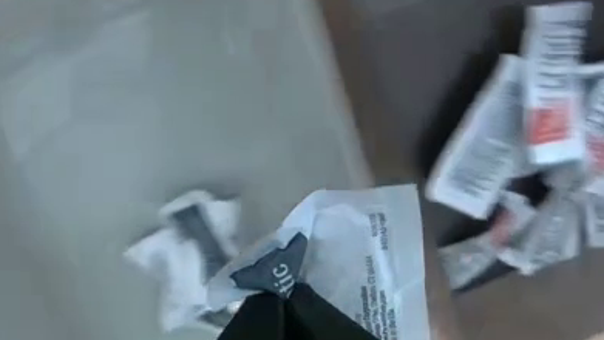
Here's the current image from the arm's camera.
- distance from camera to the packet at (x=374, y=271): 10.9 centimeters.
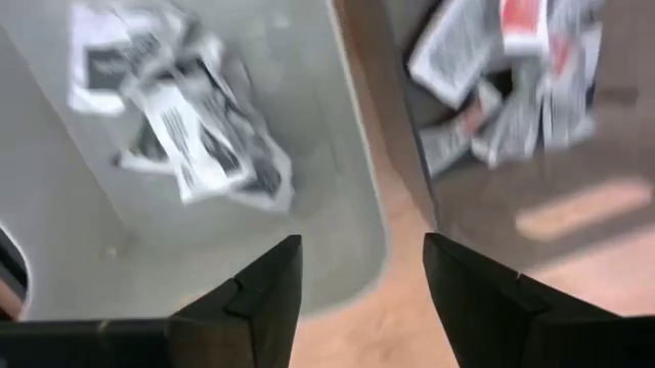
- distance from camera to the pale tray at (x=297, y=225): 19.7 centimeters.
